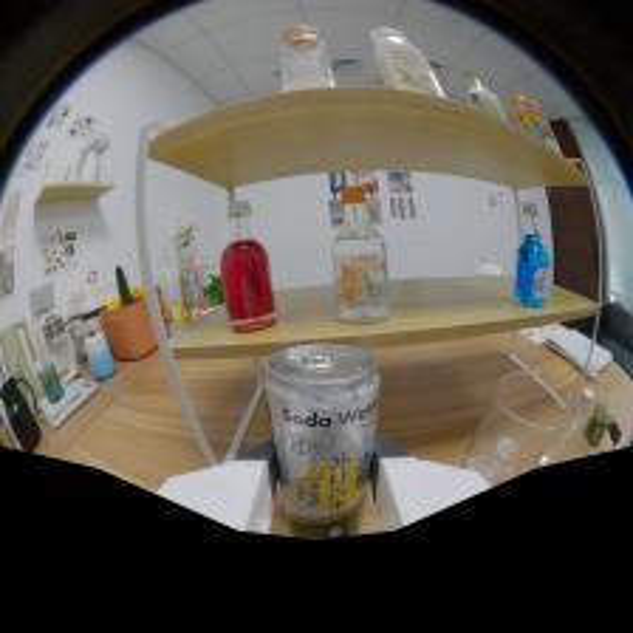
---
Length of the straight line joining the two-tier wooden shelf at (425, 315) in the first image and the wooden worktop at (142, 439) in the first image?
Somewhere around 386 millimetres.

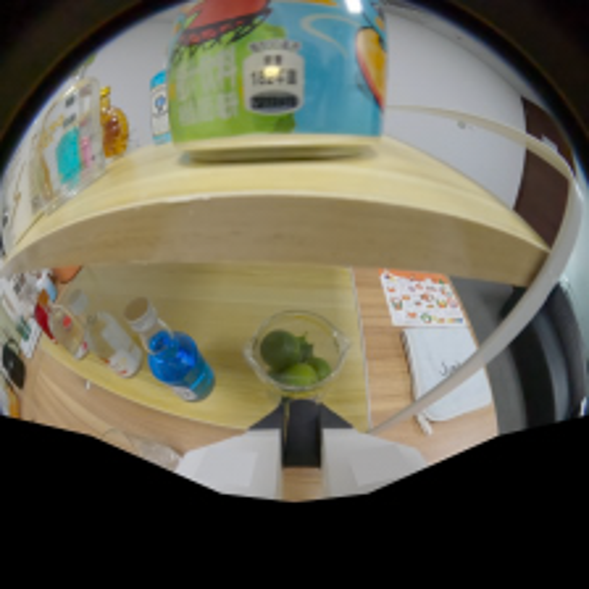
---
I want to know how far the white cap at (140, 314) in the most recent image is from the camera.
The camera is 101 millimetres from the white cap at (140, 314) in the most recent image.

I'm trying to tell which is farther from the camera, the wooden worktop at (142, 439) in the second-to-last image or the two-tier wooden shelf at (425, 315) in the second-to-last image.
That would be the wooden worktop.

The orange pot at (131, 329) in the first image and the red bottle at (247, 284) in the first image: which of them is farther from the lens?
It would be the orange pot.

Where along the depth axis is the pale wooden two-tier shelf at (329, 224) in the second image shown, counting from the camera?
Close to 29 millimetres.

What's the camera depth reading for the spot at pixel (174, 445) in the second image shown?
That's 252 millimetres.

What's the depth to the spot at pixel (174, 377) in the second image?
Approximately 129 millimetres.

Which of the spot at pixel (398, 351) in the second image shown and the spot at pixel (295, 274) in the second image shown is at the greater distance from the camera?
That's the spot at pixel (398, 351) in the second image shown.

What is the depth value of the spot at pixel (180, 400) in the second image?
Close to 162 millimetres.

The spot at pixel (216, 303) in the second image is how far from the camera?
Depth: 237 millimetres.

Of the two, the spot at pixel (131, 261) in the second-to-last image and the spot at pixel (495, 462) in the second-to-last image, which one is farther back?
The spot at pixel (131, 261) in the second-to-last image is further.

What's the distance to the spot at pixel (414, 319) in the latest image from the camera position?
Depth: 426 millimetres.

